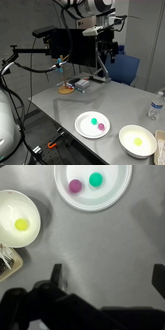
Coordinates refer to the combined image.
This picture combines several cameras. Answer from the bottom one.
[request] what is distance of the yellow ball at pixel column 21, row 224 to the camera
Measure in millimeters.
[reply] 549 mm
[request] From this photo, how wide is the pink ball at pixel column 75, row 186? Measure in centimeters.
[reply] 4 cm
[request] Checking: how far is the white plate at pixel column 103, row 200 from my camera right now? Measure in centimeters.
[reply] 52 cm
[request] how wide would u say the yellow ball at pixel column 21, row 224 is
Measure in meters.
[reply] 0.04 m
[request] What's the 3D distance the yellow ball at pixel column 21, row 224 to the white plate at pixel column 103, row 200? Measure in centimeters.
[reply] 27 cm
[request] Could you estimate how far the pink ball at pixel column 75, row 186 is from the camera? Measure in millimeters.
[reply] 497 mm
